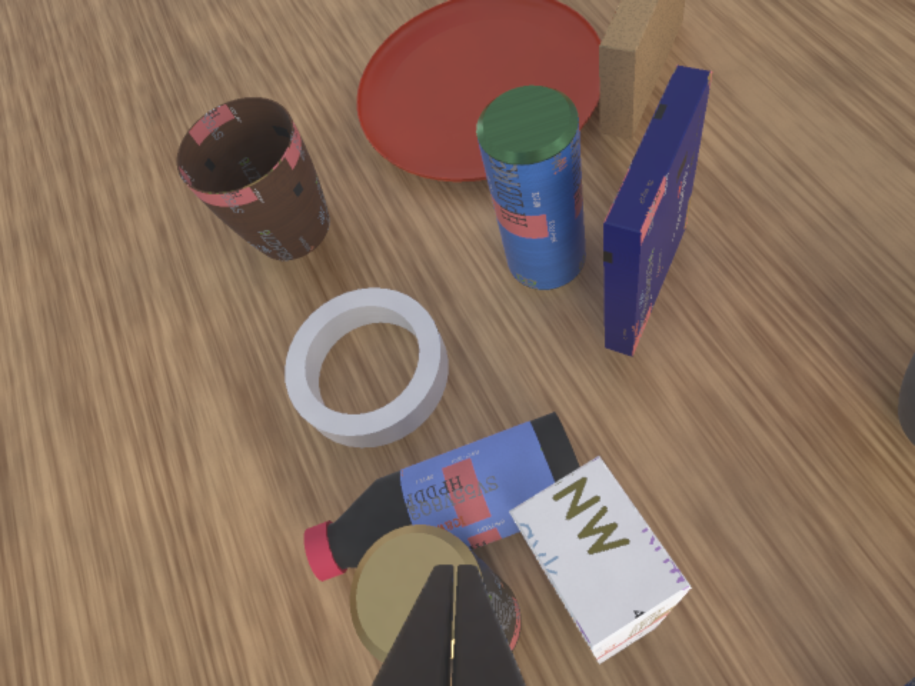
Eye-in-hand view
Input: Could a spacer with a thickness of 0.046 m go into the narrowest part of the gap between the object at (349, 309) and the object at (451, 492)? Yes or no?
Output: No
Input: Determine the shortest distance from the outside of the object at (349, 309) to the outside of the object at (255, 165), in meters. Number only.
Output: 0.060
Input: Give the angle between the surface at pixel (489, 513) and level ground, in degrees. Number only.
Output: 42
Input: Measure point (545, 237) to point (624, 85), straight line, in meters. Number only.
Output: 0.137
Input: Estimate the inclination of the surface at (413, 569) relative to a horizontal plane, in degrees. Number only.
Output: 0
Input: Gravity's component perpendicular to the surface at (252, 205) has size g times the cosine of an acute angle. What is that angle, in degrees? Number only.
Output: 87
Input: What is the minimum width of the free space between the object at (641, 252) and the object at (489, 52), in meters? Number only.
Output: 0.088
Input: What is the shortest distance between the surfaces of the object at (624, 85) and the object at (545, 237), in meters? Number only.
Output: 0.087
